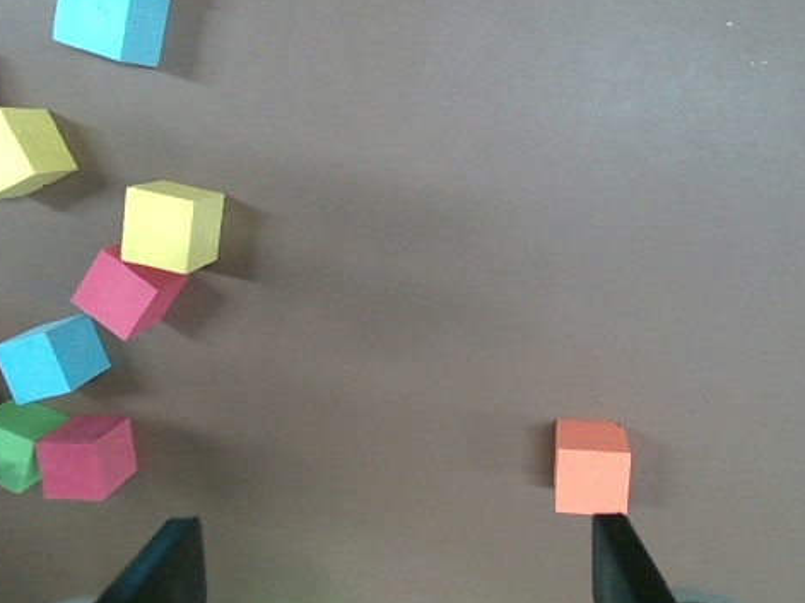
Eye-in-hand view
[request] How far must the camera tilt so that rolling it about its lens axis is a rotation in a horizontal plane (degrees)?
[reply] 18°.
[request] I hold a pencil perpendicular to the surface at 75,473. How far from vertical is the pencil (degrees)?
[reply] 2°.
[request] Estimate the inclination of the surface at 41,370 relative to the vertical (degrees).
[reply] 89°.
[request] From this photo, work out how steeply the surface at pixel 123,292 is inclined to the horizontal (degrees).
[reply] 0°.
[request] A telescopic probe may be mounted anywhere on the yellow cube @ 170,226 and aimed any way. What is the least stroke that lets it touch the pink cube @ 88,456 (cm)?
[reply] 17 centimetres.
